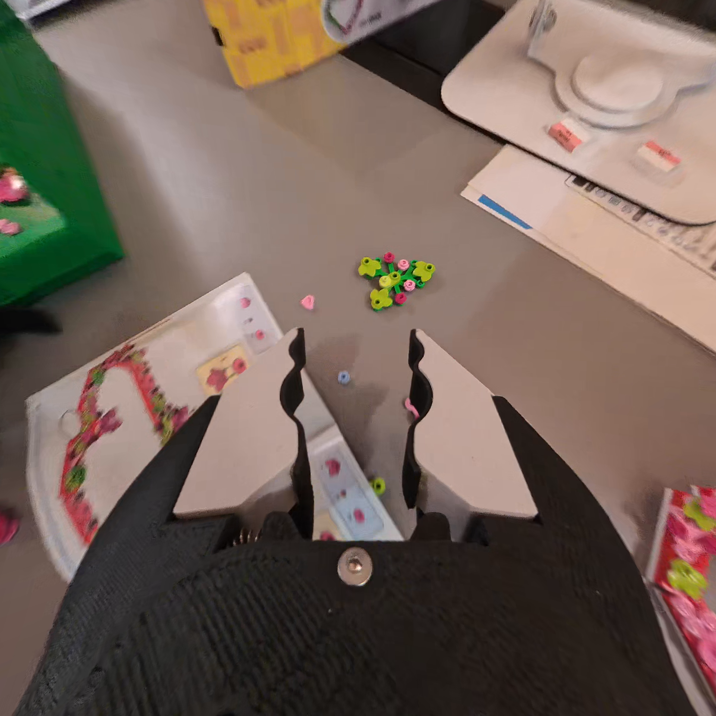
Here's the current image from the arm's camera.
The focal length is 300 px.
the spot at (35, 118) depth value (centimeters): 20.0
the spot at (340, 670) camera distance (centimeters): 4.0
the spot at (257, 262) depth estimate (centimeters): 22.5
